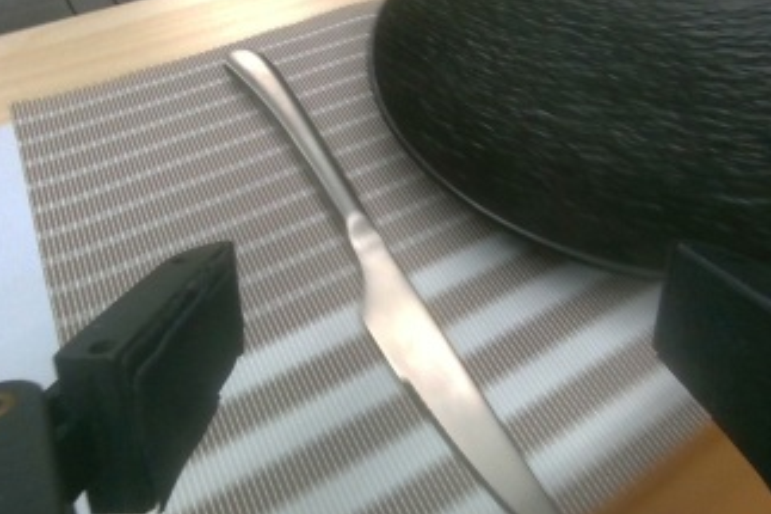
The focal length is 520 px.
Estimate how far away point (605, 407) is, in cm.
15.6
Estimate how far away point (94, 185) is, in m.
0.196
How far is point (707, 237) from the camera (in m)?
0.176
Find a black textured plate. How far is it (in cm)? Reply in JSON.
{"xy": [636, 103], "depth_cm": 21.7}
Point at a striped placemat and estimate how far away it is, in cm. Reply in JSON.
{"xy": [156, 175], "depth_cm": 20.0}
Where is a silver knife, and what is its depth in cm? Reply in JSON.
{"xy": [406, 307], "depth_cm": 17.2}
